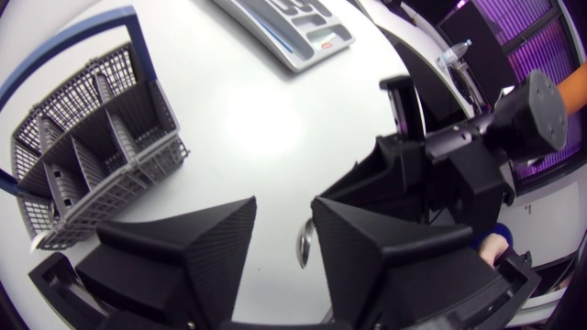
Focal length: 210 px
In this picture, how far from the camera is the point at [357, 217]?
The camera sees the point at [357, 217] at a depth of 7 cm.

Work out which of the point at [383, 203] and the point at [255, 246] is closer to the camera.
The nearer to the camera, of the point at [383, 203] and the point at [255, 246], is the point at [383, 203].

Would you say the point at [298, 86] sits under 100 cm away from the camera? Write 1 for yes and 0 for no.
1

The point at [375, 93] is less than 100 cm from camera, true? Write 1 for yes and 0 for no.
1

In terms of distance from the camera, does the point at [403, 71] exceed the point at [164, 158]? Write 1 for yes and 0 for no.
1

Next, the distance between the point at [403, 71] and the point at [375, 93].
distance from the point at [403, 71] to the point at [375, 93] is roughly 27 cm

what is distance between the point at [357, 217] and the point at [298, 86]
The point at [298, 86] lies at a distance from the point at [357, 217] of about 36 cm.

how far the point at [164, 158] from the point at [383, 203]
The distance from the point at [164, 158] to the point at [383, 203] is 21 cm.

